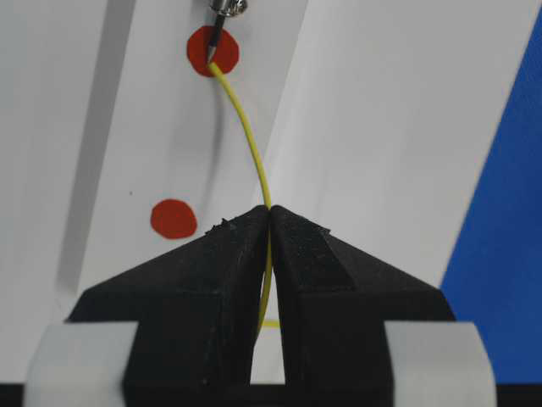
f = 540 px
For my depth test, please say which of the spot at pixel (400,139) and the spot at pixel (34,372) is the farther object. The spot at pixel (400,139).
Compute the norm of the vector from the spot at pixel (34,372) to the spot at pixel (97,257). A rough figure will do. 5 in.
The spot at pixel (91,31) is how far from the spot at pixel (35,215)? A rough figure will do. 3 in.
What's the depth of the spot at pixel (35,215) in this frame? A rough figure will do. 8 in.
What's the range from the camera to the spot at pixel (104,248)? A rough figure will do. 8 in.
I'm wondering how far the spot at pixel (104,248) is from the spot at pixel (20,137). A rough figure will do. 2 in.
Would the spot at pixel (97,257) be more than 10 in from the camera in this shot? (Y/N) N.
